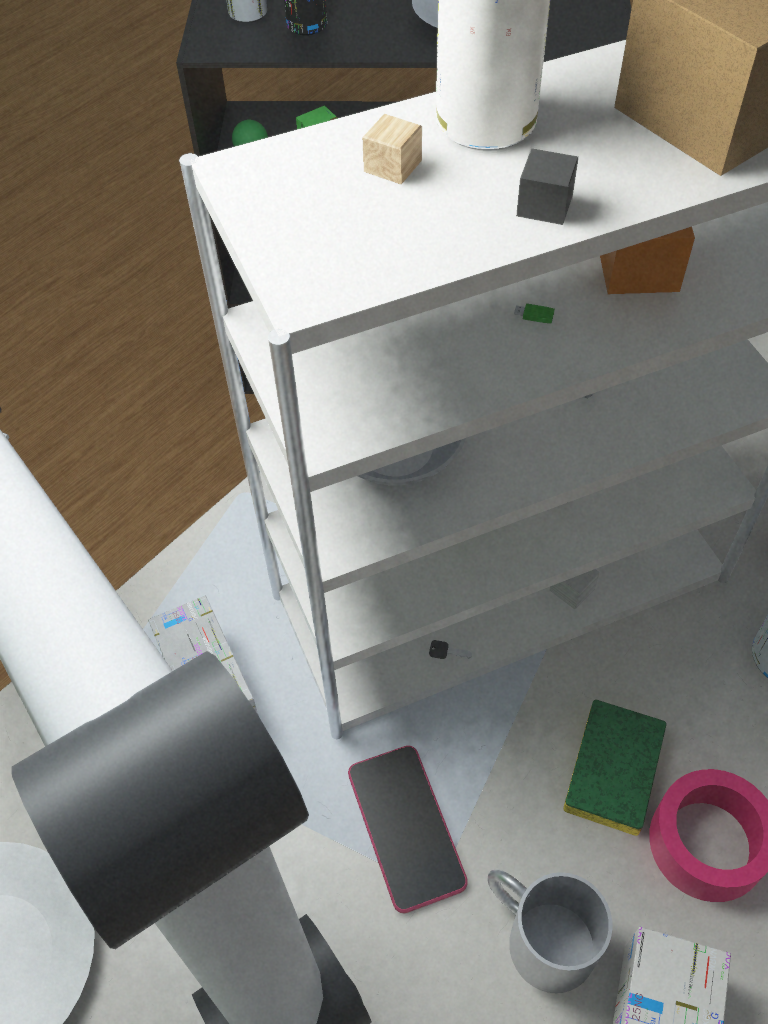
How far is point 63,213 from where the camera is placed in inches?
107.82

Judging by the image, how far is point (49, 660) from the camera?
520mm

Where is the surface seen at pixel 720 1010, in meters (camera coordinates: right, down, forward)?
(0.264, 0.392, 0.831)

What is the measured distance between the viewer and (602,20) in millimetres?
1752

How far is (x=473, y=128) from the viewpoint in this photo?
26.20 inches

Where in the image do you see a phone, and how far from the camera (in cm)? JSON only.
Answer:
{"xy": [407, 829], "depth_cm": 98.4}

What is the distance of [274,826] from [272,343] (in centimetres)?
26.3

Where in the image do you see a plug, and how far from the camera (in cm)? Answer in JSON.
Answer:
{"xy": [535, 313], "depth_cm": 77.8}

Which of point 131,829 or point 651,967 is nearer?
point 131,829

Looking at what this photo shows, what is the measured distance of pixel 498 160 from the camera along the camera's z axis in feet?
2.216

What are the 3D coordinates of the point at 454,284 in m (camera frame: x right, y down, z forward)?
(0.041, -0.132, 0.616)

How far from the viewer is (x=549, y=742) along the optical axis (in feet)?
3.408

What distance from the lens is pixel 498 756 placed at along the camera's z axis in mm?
1032

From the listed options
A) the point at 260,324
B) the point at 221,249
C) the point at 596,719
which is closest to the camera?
the point at 260,324

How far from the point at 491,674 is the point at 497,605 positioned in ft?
0.452

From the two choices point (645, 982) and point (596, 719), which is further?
point (596, 719)

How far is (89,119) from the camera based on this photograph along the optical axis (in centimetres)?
296.6

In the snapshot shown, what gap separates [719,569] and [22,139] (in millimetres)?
2499

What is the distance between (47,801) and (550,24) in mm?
1658
